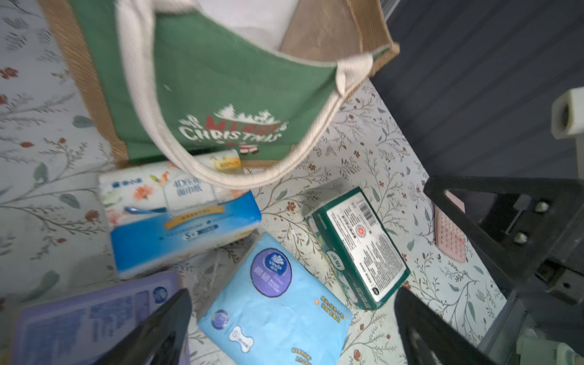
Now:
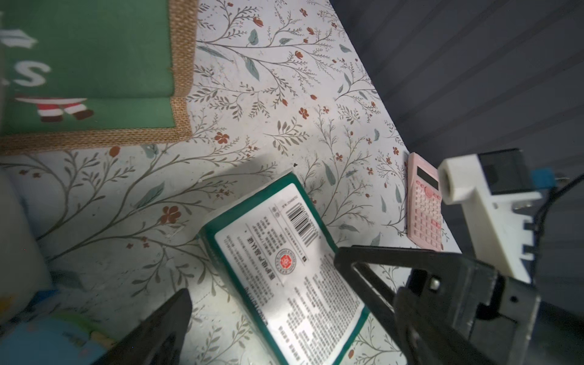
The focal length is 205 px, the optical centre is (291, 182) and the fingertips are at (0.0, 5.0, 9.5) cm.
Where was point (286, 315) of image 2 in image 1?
[363, 258]
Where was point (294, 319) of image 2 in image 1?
[367, 261]
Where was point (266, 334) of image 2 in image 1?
[352, 267]
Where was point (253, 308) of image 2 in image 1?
[346, 251]
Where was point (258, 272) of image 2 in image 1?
[348, 233]
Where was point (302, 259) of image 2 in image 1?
[369, 232]
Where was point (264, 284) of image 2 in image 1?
[351, 240]
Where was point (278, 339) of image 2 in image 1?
[359, 269]
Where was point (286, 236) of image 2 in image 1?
[359, 218]
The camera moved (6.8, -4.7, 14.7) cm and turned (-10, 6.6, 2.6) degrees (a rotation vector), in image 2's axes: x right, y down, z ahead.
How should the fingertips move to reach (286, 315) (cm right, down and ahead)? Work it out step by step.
In image 1: (363, 258)
Lens distortion: small
Without the rotation = (363, 258) rotated by (10, -6.6, -2.6) degrees = (337, 215)
Parallax in y = 215 − 315 = -100 px
Pixels from centre = 215 − 182 = 33 px
Depth = (focal length × move down − pixels from centre × move ahead) ÷ parallax = (205 × (-4.7) − 33 × 14.7) ÷ (-100) = (-963.5 − 485.1) ÷ (-100) = -1448.6 ÷ (-100) = 14.5 cm
Right of the camera ≈ -0.3 cm
Down from the camera ≈ 8.9 cm
From the fingertips = (right, down, depth) − fingertips = (-0.3, 8.9, 14.5) − (0.0, 5.0, 9.5) = (-0.3, 3.9, 5.0) cm
Would the fingertips close on that exact spot? no
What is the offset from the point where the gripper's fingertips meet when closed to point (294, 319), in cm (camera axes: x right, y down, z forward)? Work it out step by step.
In image 1: (367, 261)
Lens distortion: small
Without the rotation = (367, 261) rotated by (10, -6.6, -2.6) degrees = (341, 217)
Parallax in y = 217 − 319 = -102 px
Pixels from centre = 217 − 182 = 35 px
Depth = (focal length × move down − pixels from centre × move ahead) ÷ parallax = (205 × (-4.7) − 35 × 14.7) ÷ (-102) = (-963.5 − 514.5) ÷ (-102) = -1478 ÷ (-102) = 14.5 cm
Right of the camera ≈ 0.2 cm
Down from the camera ≈ 9.1 cm
From the fingertips = (right, down, depth) − fingertips = (0.2, 9.1, 14.5) − (0.0, 5.0, 9.5) = (0.2, 4.1, 5.0) cm
Would the fingertips close on that exact spot? no
